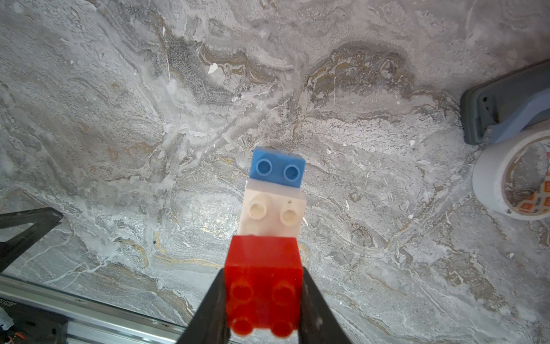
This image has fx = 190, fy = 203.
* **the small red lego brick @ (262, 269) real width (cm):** 3
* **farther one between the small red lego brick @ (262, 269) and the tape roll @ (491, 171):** tape roll
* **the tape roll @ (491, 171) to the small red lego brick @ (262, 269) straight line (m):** 0.29
